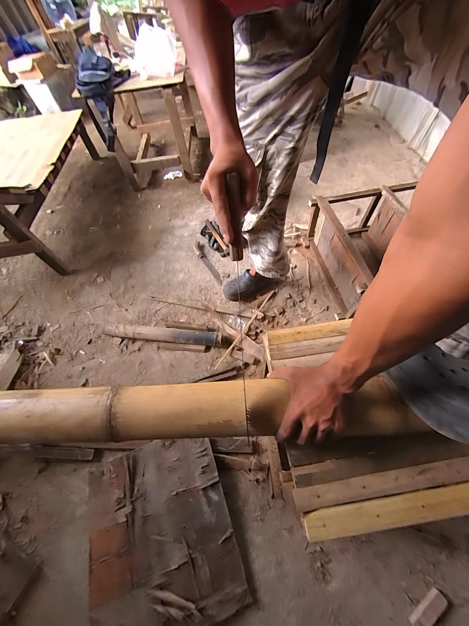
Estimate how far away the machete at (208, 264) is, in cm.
125.4
